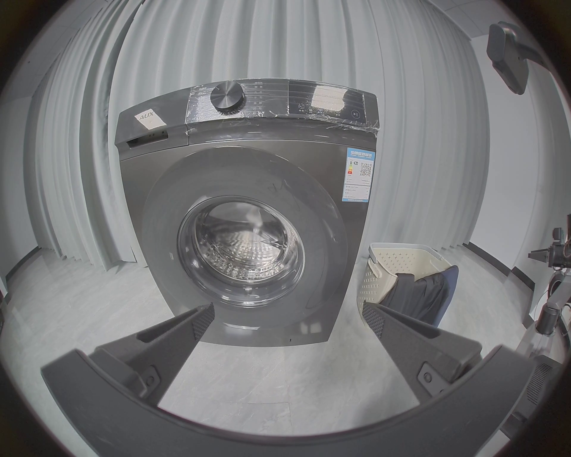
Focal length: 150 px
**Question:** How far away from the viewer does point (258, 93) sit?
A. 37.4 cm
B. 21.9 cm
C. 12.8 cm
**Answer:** B.

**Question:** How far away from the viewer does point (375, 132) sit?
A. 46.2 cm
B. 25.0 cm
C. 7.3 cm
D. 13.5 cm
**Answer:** B.

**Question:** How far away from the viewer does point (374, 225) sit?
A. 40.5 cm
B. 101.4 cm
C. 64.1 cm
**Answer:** B.

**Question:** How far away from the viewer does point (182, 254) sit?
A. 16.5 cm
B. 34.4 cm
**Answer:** B.

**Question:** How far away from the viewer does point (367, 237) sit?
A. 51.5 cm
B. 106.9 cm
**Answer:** B.

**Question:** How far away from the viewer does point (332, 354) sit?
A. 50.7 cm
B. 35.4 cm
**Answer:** A.

